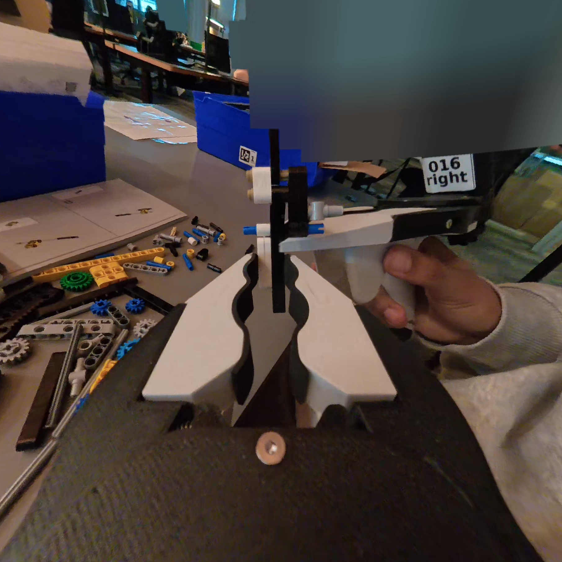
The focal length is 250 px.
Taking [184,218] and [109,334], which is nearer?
[109,334]

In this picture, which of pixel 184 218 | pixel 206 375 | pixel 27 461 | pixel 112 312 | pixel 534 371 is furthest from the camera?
pixel 184 218

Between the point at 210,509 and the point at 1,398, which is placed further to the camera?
the point at 1,398

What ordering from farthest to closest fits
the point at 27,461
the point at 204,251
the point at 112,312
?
1. the point at 204,251
2. the point at 112,312
3. the point at 27,461

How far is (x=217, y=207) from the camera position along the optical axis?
14.49 inches

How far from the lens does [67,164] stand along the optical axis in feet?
0.931

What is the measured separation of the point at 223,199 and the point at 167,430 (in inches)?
15.02

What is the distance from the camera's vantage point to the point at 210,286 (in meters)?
0.103

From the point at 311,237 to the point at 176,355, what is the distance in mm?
91

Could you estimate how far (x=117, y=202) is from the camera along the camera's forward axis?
0.302 m

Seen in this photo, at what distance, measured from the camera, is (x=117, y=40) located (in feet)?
9.916

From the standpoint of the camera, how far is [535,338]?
0.179 m

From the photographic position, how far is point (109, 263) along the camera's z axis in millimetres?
221

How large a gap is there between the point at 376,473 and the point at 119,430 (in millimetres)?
55

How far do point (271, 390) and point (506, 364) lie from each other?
176mm

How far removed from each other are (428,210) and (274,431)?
0.147m

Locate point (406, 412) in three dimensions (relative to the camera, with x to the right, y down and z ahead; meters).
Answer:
(0.030, 0.032, 0.062)

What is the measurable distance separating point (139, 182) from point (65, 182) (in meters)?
0.090

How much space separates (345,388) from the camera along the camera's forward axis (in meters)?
0.066

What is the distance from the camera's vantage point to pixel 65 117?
0.255m

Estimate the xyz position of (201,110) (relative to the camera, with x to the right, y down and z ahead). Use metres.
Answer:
(-0.160, -0.340, 0.488)

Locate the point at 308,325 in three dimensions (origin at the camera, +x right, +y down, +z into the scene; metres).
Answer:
(0.009, 0.015, 0.086)

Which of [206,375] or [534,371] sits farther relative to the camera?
[534,371]
